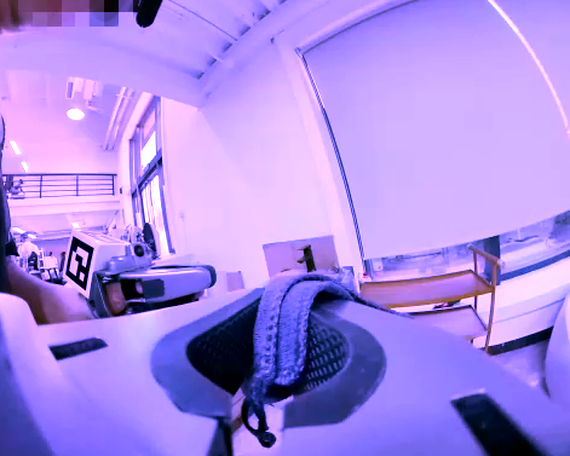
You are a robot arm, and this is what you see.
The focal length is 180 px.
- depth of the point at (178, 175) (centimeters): 229
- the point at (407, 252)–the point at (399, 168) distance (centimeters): 56
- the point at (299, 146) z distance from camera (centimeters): 124
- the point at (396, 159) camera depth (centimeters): 108
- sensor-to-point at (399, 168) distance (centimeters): 107
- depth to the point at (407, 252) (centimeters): 113
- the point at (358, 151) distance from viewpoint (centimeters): 121
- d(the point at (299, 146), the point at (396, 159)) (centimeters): 68
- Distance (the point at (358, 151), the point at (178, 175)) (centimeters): 233
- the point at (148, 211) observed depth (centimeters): 370
